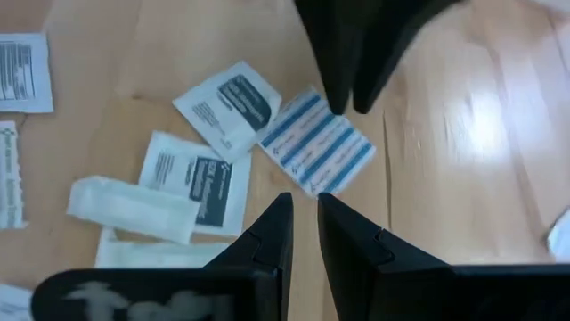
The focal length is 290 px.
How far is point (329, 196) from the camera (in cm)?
10.1
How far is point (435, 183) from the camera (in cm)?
20.3
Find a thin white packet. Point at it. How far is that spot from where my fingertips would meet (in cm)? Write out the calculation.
Where the fingertips would meet: pixel (312, 208), depth ≈ 10.9 cm
Thin white packet: pixel (121, 205), depth ≈ 14.2 cm
Forward = object depth - fingertip depth = 14.2 - 10.9 = 3.3 cm
Right of the fingertips ≈ -9.1 cm
Down from the fingertips ≈ 0.4 cm
Straight-line distance = √(forward² + right² + down²) = √(3.3² + (-9.1)² + 0.4²) = 9.7 cm
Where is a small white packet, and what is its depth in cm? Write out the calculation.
Position in the image: (228, 106)
Edges: (208, 79), (258, 134)
Span in pixels = √((258 - 208)² + (134 - 79)²) = 74 px
Physical span ≈ 4.7 cm
Depth = focal length · physical span / span in pixels = 290 · 4.7 / 74 = 18.4 cm
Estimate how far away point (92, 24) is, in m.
0.172
